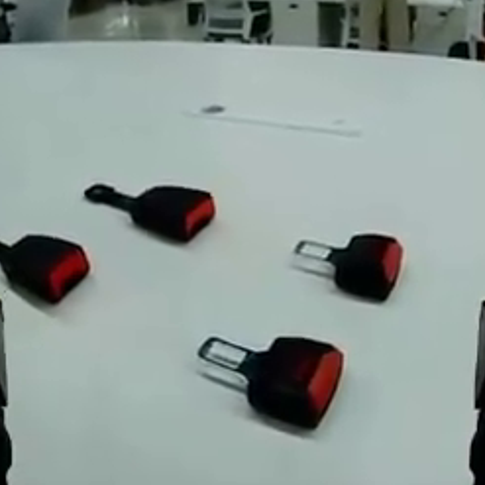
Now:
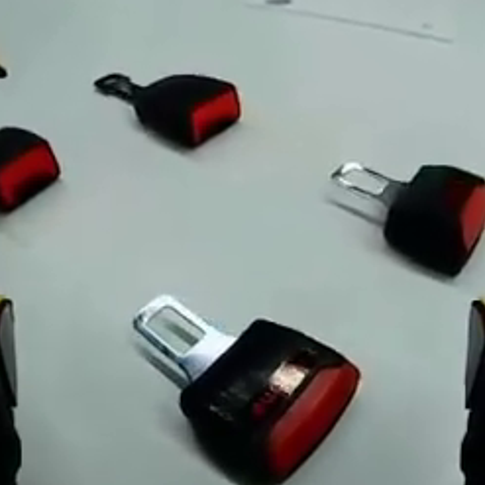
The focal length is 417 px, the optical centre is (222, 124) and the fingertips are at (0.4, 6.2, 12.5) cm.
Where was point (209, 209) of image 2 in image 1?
[213, 282]
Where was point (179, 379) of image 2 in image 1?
[233, 385]
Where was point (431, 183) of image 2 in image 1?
[360, 246]
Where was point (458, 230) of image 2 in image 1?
[382, 272]
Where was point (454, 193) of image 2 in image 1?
[377, 250]
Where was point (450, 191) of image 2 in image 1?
[374, 249]
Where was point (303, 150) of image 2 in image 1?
[266, 234]
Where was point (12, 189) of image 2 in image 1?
[60, 285]
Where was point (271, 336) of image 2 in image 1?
[290, 343]
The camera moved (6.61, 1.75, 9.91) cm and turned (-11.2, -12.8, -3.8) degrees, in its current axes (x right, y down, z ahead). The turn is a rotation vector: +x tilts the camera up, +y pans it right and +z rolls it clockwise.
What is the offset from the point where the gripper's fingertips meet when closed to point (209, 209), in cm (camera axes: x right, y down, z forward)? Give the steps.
Match in image 1: (213, 282)
Lens distortion: small
Without the rotation = (213, 282) rotated by (11.2, 12.8, 3.8) degrees = (298, 198)
Disparity in x = 298 - 209 = 89 px
Pixels from centre = 298 - 222 = 76 px
Depth = (focal length * move right - pixels from centre * move ahead) / disparity = (417 * 6.61 - 76 * 9.91) / 89 = (2756.37 - 753.16) / 89 = 2003.21 / 89 = 22.5 cm
Right of the camera = (x - centre x) * depth / focal length = (209 - 222) * 22.5 / 417 = -0.7 cm
Down from the camera = (y - centre y) * depth / focal length = (209 - 124) * 22.5 / 417 = 4.6 cm
Offset = (right, down, depth) - fingertips = (-0.7, 4.6, 22.5) - (0.4, 6.2, 12.5) = (-1.1, -1.6, 10.0) cm
Between the fingers? no
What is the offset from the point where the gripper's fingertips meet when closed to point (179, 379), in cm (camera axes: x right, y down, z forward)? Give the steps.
Match in image 1: (233, 385)
Lens distortion: large, but it has little effect on this depth
Without the rotation = (233, 385) rotated by (11.2, 12.8, 3.8) degrees = (309, 291)
Disparity in x = 309 - 179 = 130 px
Pixels from centre = 309 - 222 = 87 px
Depth = (focal length * move right - pixels from centre * move ahead) / disparity = (417 * 6.61 - 87 * 9.91) / 130 = (2756.37 - 862.17) / 130 = 1894.2 / 130 = 14.6 cm
Right of the camera: about -1.7 cm
Down from the camera: about 10.4 cm
Offset = (right, down, depth) - fingertips = (-1.7, 10.4, 14.6) - (0.4, 6.2, 12.5) = (-2.1, 4.2, 2.1) cm
Between the fingers? no
